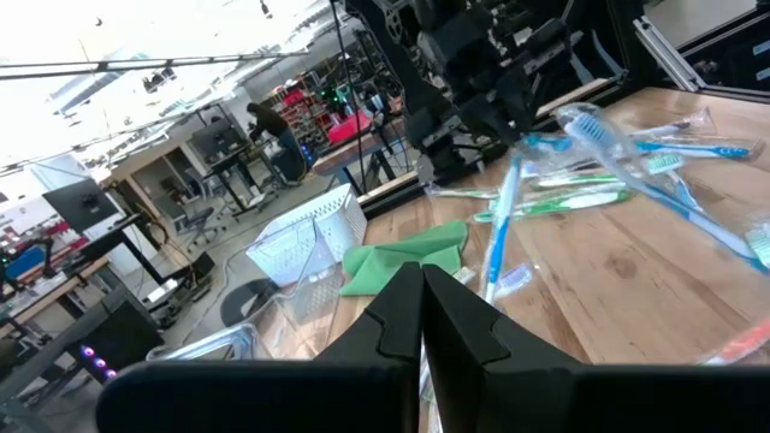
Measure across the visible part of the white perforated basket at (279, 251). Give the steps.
Physical size ≈ 20.8 cm
Edge pixels: (257, 264), (362, 212)
Apparent size = √((362 − 257)² + (264 − 212)²) = 117 px
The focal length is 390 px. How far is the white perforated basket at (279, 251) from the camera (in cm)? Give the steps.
Distance from the camera = focal length × physical size / apparent size = 390 × 20.8 / 117 = 69.3 cm
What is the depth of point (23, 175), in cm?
386.1
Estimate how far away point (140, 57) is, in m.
4.495
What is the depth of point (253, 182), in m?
5.573
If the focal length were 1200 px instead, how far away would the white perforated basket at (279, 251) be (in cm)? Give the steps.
Distance from the camera = focal length × physical size / apparent size = 1200 × 20.8 / 117 = 213.3 cm
